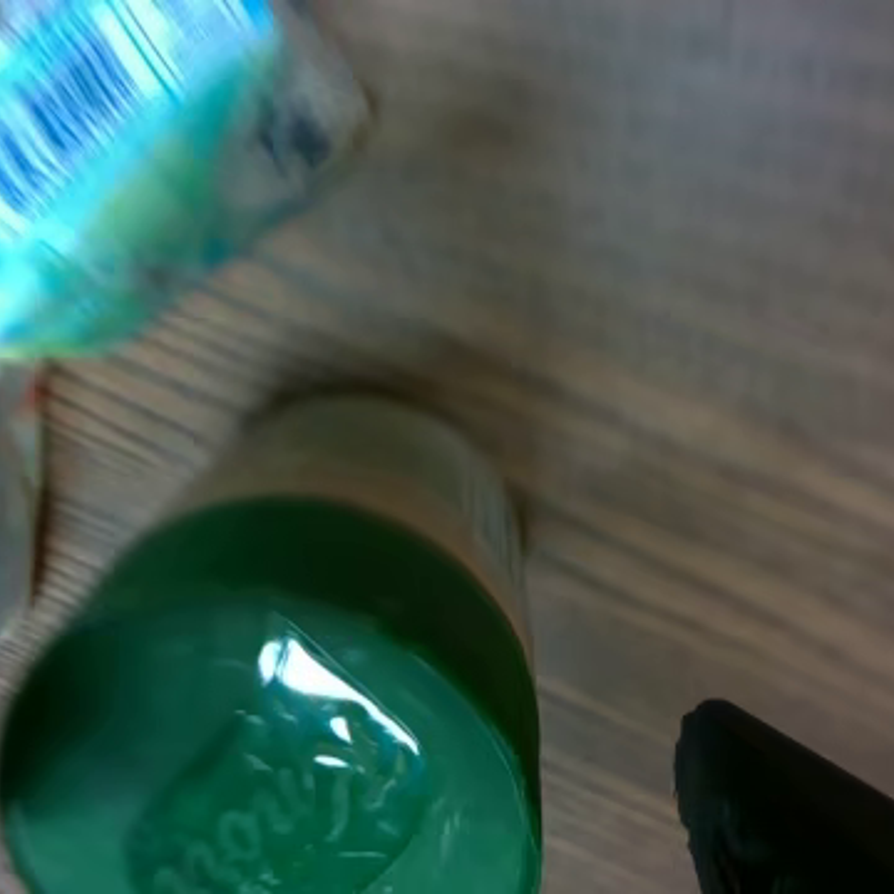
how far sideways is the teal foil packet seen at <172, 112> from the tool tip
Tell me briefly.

2.2cm left, roughly.

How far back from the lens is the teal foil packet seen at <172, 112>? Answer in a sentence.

I'd estimate 10.1cm.

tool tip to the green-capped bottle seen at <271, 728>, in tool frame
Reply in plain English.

To get to the green-capped bottle seen at <271, 728>: 0.8cm left, 0.8cm up and 0.7cm back.

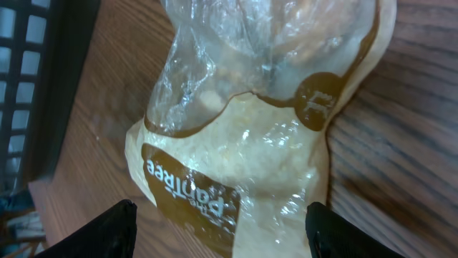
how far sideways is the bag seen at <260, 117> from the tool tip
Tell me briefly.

1.5cm right, roughly.

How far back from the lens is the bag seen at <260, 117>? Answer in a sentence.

I'd estimate 10.2cm.

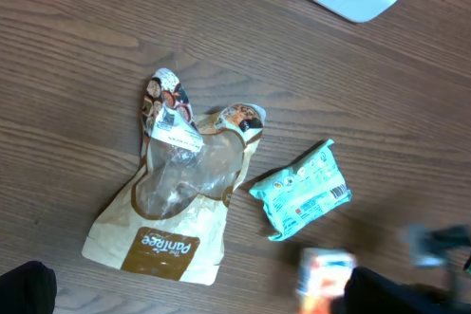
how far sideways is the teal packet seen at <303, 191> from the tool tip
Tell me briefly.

12.0cm right, roughly.

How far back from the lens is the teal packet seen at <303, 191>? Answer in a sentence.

I'd estimate 35.1cm.

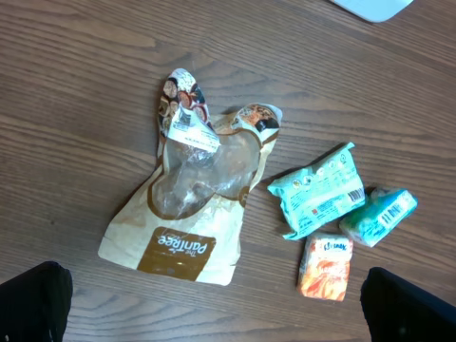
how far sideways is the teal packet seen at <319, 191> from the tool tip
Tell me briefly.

12.0cm right, roughly.

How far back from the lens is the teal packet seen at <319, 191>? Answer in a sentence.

I'd estimate 35.2cm.

